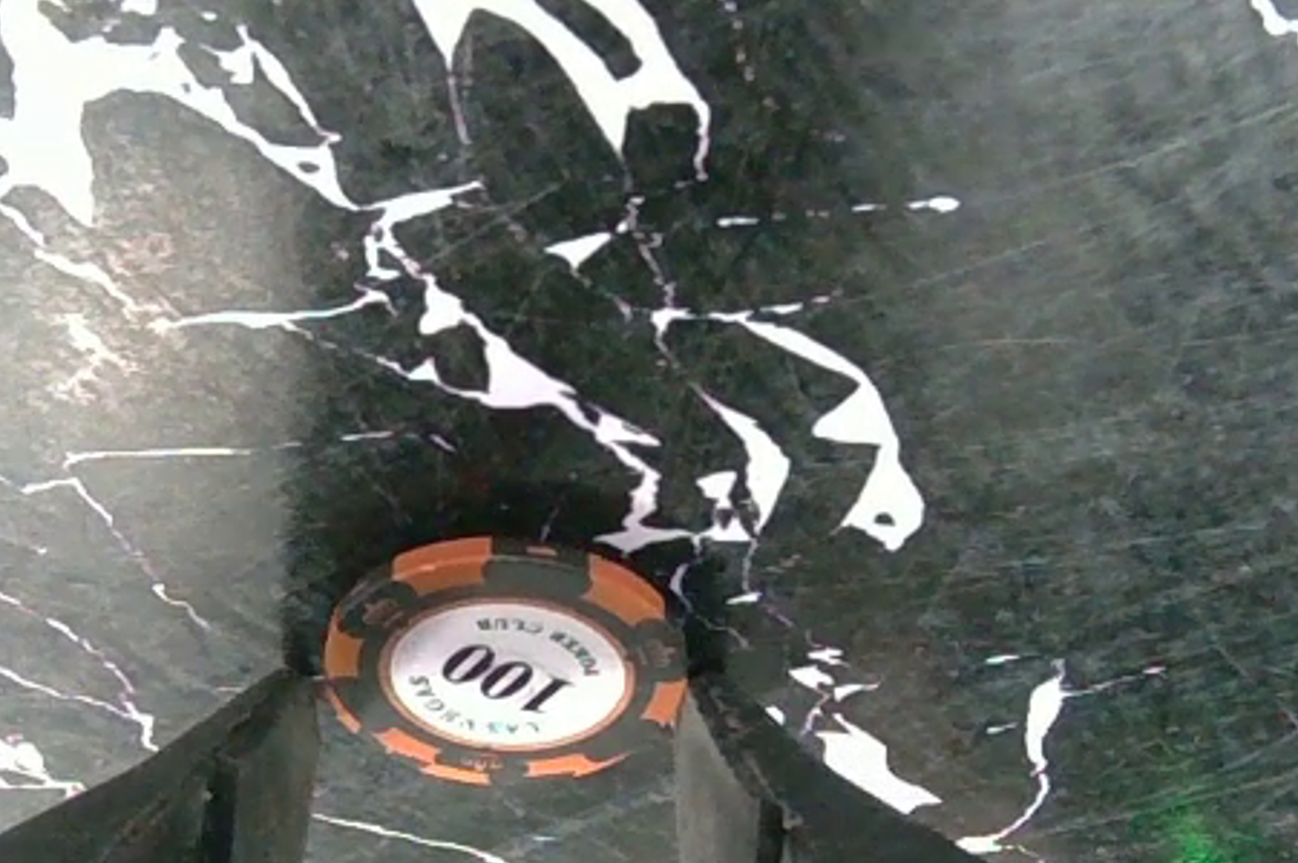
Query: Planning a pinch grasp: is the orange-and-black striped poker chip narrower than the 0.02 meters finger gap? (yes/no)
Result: no
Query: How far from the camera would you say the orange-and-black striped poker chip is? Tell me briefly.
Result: The camera is separated from the orange-and-black striped poker chip by 0.134 meters.
